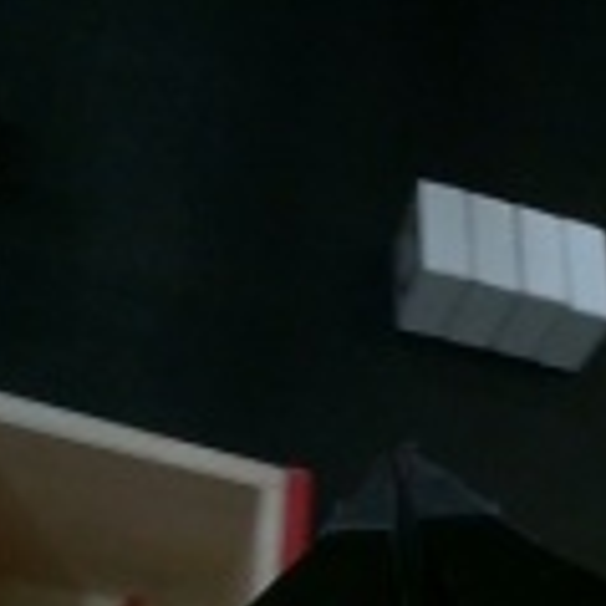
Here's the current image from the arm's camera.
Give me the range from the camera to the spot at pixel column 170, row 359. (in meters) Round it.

0.34

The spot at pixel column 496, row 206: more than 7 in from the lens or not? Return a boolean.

True

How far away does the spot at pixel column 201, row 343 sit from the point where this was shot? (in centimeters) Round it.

34

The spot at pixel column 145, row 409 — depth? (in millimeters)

324

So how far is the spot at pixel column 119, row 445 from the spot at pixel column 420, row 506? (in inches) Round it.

5

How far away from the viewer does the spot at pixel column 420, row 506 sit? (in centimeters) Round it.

12

